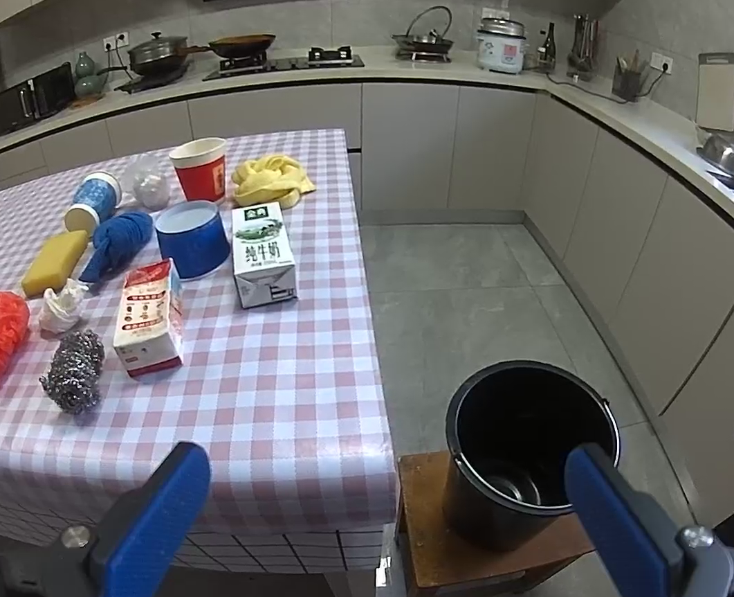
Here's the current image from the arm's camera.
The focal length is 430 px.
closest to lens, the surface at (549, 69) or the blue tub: the blue tub
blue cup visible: yes
